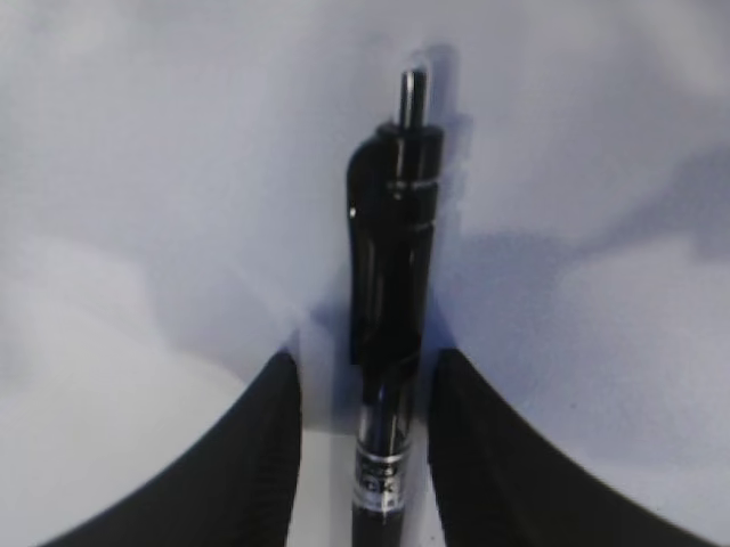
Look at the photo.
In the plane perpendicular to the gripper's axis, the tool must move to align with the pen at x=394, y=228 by 0.005 m right and 0.038 m up.
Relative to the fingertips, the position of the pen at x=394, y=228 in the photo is higher.
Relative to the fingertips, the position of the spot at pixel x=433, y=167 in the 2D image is higher.
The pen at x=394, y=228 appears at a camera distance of 0.095 m.
